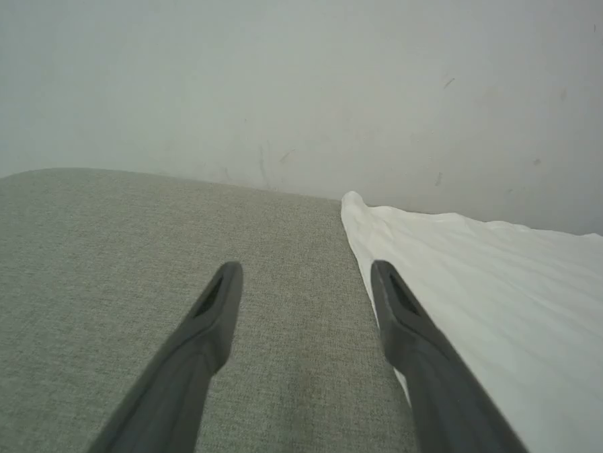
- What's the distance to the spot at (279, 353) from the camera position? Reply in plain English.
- Its depth is about 7.5 inches.
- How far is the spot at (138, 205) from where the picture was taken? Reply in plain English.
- Around 12.8 inches.
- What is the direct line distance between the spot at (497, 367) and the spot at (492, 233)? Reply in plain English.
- The distance is about 7.5 inches.
